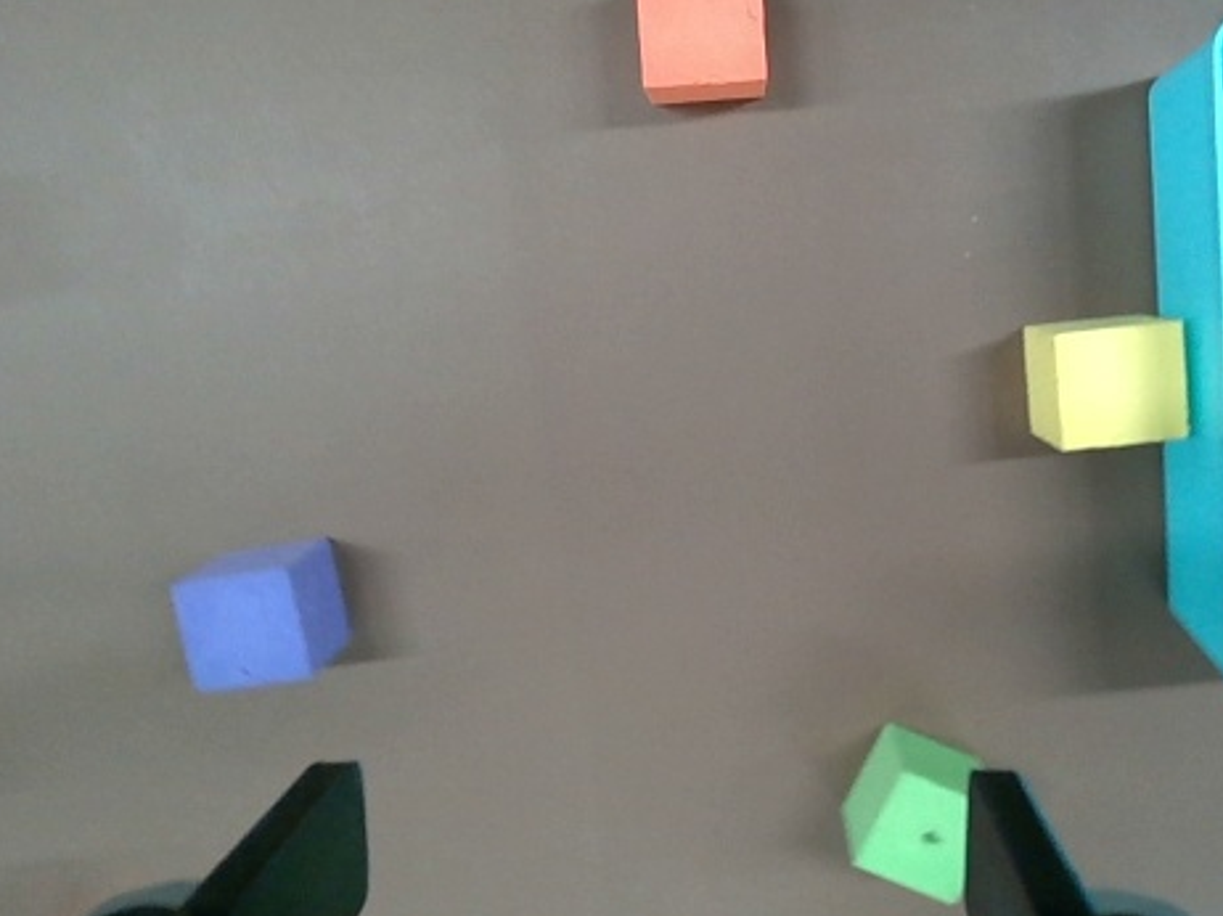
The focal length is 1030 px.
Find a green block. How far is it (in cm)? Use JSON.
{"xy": [904, 811], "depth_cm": 54.2}
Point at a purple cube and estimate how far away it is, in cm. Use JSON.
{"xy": [263, 615], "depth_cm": 52.8}
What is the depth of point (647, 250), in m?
0.557
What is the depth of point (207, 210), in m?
0.554
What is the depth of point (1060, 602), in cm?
58.7
